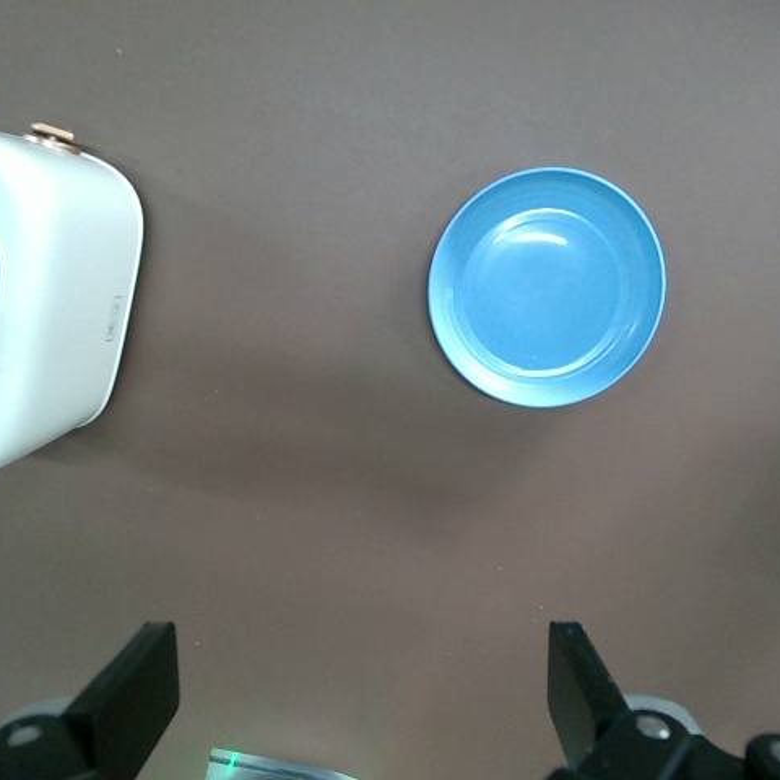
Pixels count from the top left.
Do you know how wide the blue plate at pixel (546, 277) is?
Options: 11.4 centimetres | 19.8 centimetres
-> 19.8 centimetres
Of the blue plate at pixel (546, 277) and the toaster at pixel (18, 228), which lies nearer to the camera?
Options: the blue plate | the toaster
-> the toaster
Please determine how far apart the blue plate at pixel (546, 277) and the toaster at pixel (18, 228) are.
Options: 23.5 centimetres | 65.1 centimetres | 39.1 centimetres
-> 39.1 centimetres
